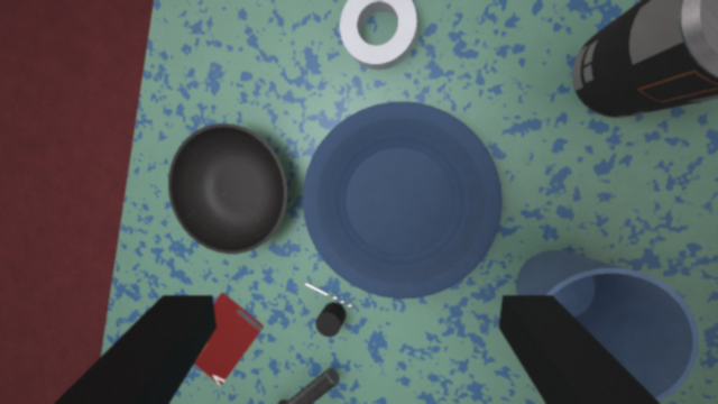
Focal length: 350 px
Q: How far does the bolt sit to either side of the jaws, in centimeters? Just the number. Use signs: + is left.
A: 3.8
Q: lateral delta fingertips to the cup
I need it in centimeters. Just the number. Count left as positive.
A: -18.4
Q: side-to-side offset of the plate at [402, 200] from fingertips
I need it in centimeters. Just the number. Use signs: + is left.
A: -3.7
